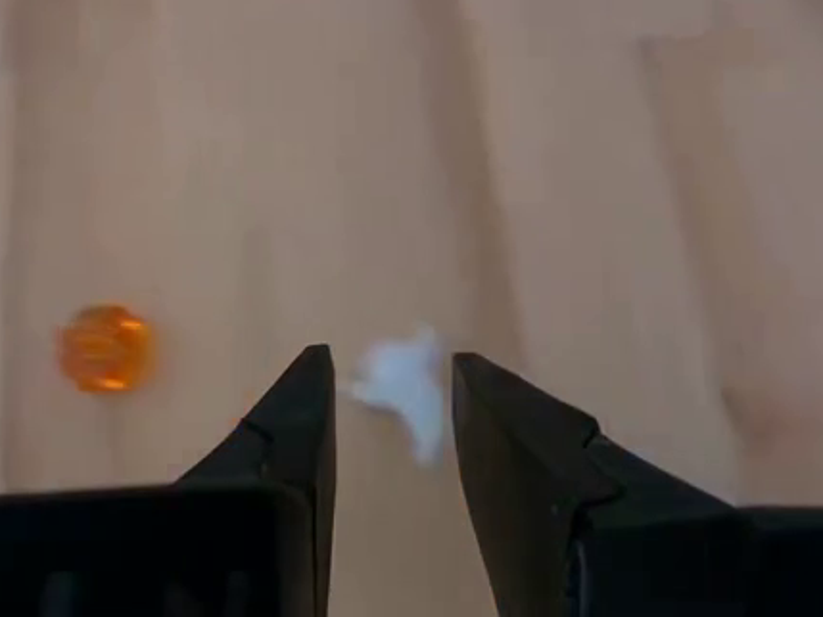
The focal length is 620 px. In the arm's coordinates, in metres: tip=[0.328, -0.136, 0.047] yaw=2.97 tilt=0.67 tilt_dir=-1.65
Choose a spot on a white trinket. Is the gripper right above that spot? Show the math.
White trinket: at (398, 388)
Going straight down, the gripper lands at: (426, 414)
Gap right in the picture ≈ -0.007 m
Gap up in the picture ≈ 0.007 m
Picture right, in the arm's axes = (cos(yaw), sin(yaw)) = (cos(2.97), sin(2.97)) = (-0.985, 0.171)
Picture up, in the arm's axes = (-sin(yaw), cos(yaw)) = (-0.171, -0.985)
Move = gap right × picture right + gap up × picture up = -0.007 × (-0.985, 0.171) + 0.007 × (-0.171, -0.985) = (0.006, -0.008) m
New position = tip + move = (0.328, -0.136) + (0.006, -0.008) = (0.334, -0.144) m
Length of the move = √(0.006² + (-0.008)²) = 0.010 m
Lined up (within 0.02 m)? 0.010 < 0.02, so yes
